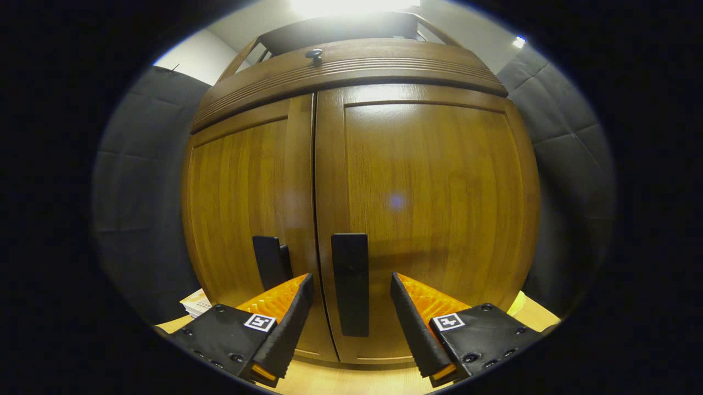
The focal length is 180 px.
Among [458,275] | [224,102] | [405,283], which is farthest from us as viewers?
[224,102]

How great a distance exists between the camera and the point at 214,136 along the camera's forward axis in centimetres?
19.6

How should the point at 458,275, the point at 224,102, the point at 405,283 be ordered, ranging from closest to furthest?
the point at 405,283
the point at 458,275
the point at 224,102

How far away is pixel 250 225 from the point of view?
0.624ft

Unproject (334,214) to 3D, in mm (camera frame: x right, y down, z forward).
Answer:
(-19, 14, 173)

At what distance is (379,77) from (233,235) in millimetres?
297

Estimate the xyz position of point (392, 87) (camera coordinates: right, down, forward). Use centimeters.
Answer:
(4.5, -14.9, 16.0)

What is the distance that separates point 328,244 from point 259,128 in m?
0.18

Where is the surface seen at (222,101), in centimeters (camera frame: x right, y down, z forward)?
(-22.8, -19.7, 19.3)

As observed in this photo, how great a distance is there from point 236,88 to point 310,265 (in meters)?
0.34

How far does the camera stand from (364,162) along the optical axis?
0.17 metres

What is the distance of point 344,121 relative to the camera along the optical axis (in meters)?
0.17

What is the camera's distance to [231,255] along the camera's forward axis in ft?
0.64

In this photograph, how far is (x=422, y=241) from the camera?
6.31 inches

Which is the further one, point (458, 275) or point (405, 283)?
point (458, 275)

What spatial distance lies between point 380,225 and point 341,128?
118mm

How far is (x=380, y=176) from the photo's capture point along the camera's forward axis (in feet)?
0.54

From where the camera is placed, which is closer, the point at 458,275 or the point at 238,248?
the point at 458,275

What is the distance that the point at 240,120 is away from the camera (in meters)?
0.19

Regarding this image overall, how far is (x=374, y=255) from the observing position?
0.17m

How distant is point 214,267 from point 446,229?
336 millimetres

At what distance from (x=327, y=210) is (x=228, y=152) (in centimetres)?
17.2
